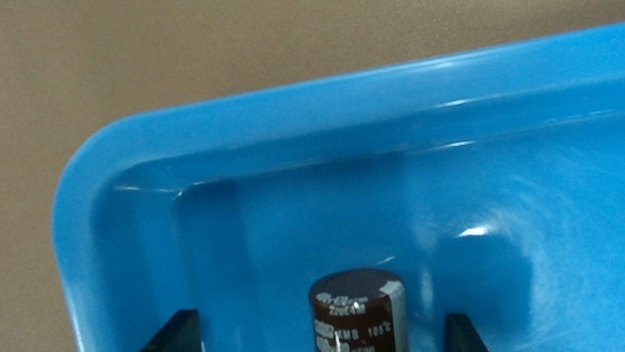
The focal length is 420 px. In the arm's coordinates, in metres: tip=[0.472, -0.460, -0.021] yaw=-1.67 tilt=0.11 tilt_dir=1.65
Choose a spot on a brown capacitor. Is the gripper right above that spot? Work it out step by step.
Brown capacitor: at (361, 349)
Where the gripper would land: (322, 334)
Offset right in the picture ≈ 0.018 m
Offset up in the picture ≈ 0.018 m (as if seen from straight overhead; perspective puts the point's pixel below the landing spot)
Picture right, in the arm's axes = (cos(yaw), sin(yaw)) = (cos(-1.67), sin(-1.67)) = (-0.099, -0.995)
Picture up, in the arm's axes = (-sin(yaw), cos(yaw)) = (0.995, -0.099)
Move = offset right × picture right + offset up × picture up = 0.018 × (-0.099, -0.995) + 0.018 × (0.995, -0.099) = (0.016, -0.020) m
New position = tip + move = (0.472, -0.460) + (0.016, -0.020) = (0.488, -0.480) m
Length of the move = √(0.016² + (-0.020)²) = 0.026 m
Lined up (within 0.02 m)? 0.026 ≥ 0.02, so no
